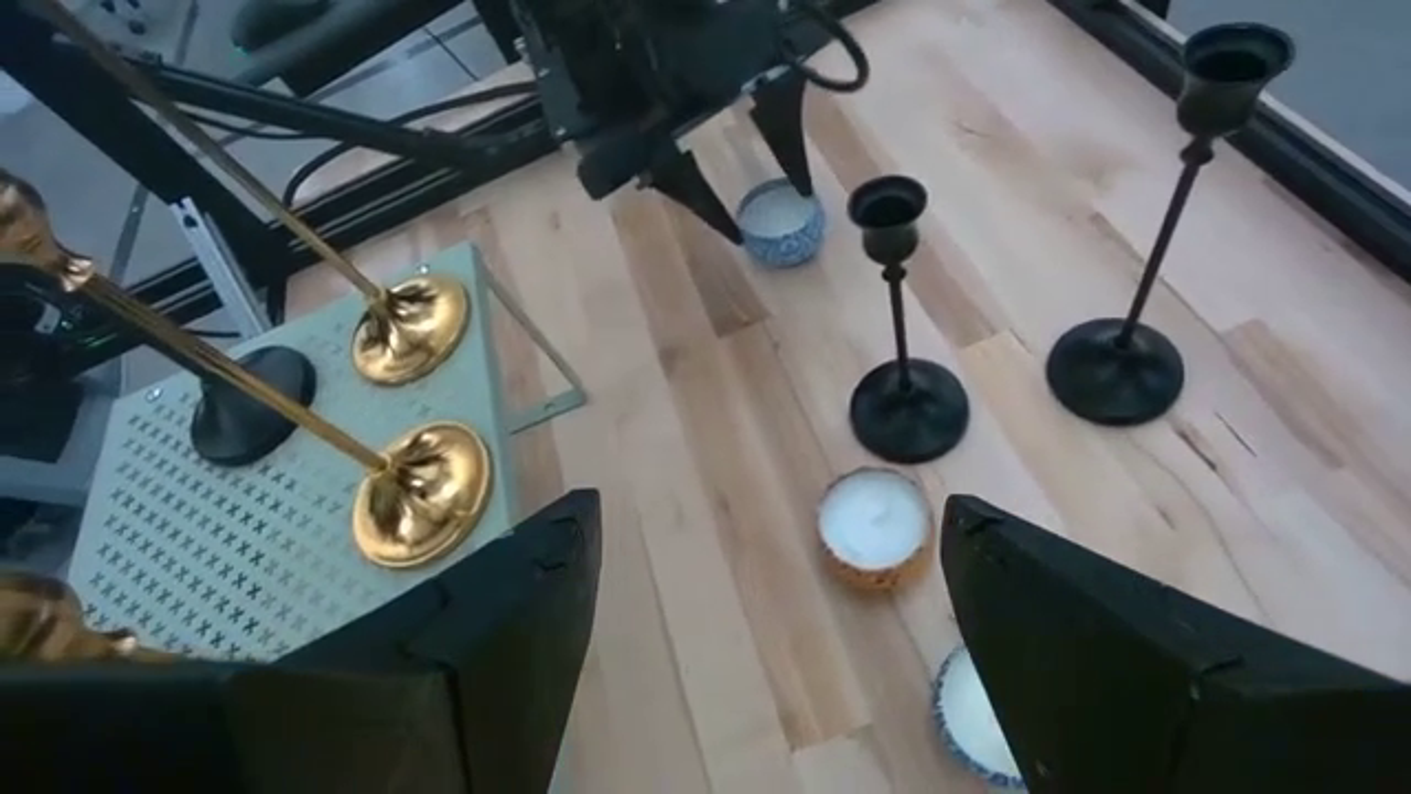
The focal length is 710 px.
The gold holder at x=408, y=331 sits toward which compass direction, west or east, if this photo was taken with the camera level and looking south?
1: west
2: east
2
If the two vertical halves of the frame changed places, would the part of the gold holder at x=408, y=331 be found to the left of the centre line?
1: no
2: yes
1
